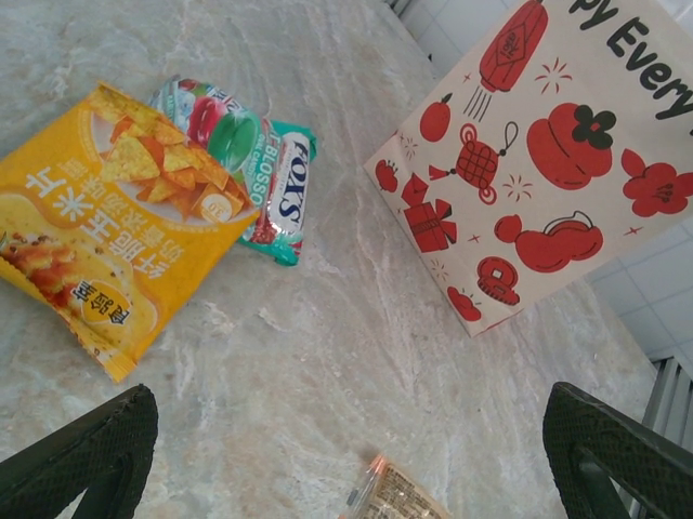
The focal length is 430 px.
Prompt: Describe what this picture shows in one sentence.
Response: Your open gripper is above a marbled grey-beige surface with a yellow snack packet, a green and red Fox's packet, part of a small clear-wrapped item, and a cream bag or box printed with red festive drawings.

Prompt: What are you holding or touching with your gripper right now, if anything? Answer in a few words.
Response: Nothing; the gripper is open and empty.

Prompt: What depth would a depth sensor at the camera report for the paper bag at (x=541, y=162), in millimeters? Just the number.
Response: 298

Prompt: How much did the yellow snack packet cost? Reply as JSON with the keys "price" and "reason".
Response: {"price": null, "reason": "I can't tell what it cost, as no price can be seen in the photo."}

